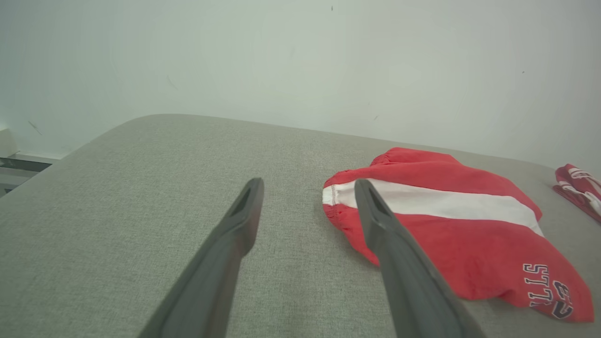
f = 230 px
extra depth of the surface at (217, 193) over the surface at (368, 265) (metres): 0.050
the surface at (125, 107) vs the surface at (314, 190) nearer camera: surface at (314, 190)
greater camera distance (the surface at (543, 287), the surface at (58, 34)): surface at (58, 34)
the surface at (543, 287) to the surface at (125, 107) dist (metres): 0.933
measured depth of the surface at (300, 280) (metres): 0.201
